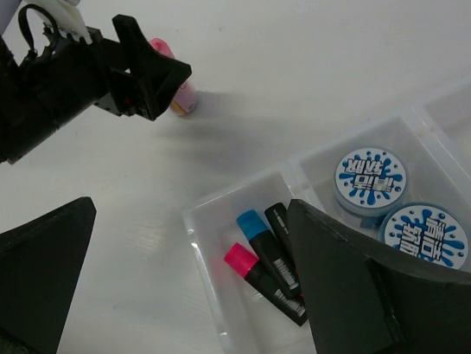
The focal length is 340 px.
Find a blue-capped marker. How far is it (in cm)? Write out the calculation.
Position in the image: (266, 247)
Opposite edges: (243, 214), (299, 293)
Size in pixels = sqrt((299 - 243)**2 + (293 - 214)**2) = 97 px
True size ~ 10.1 cm
Distance from the camera = focal length * true size / size in pixels = 340 * 10.1 / 97 = 35.4 cm
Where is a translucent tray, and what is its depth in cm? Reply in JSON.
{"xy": [428, 134], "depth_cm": 29.5}
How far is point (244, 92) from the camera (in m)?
0.482
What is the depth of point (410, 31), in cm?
42.6
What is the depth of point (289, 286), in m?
0.336
